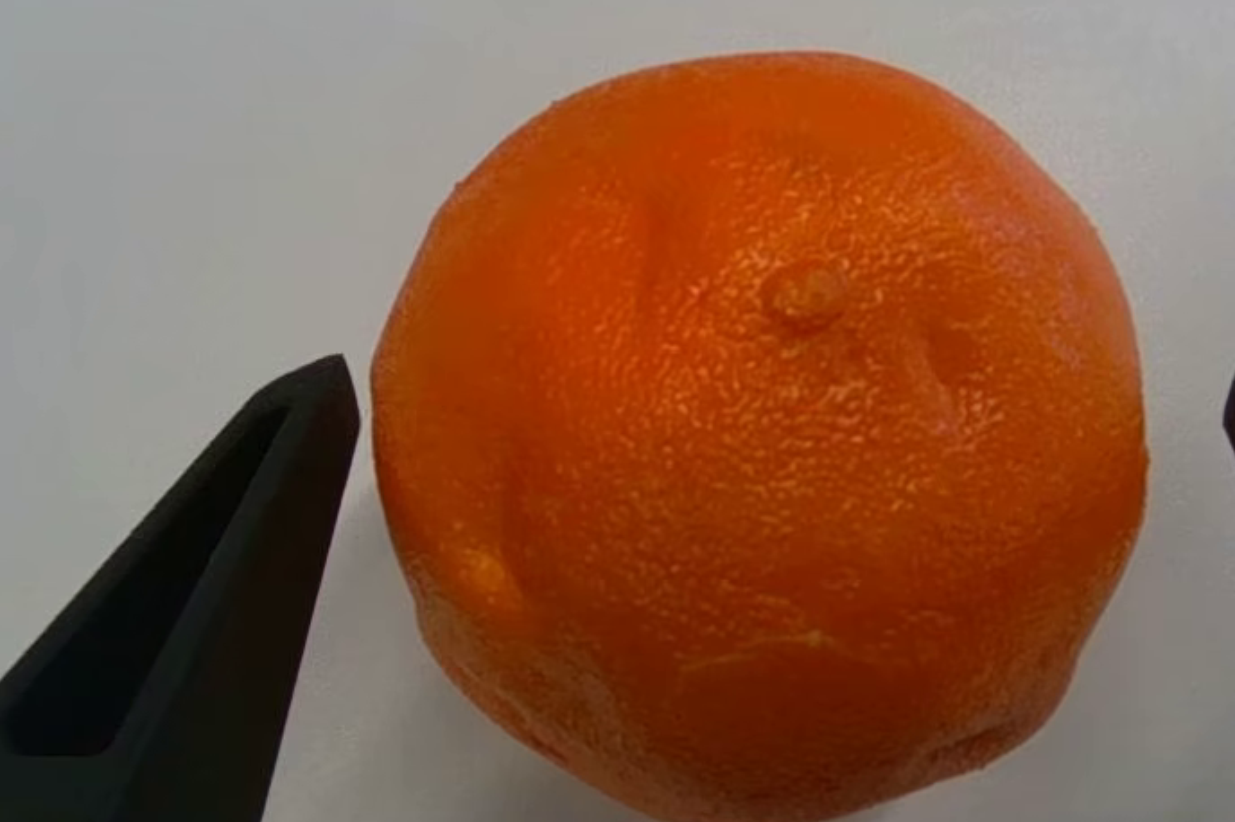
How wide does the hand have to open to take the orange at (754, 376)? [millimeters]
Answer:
65
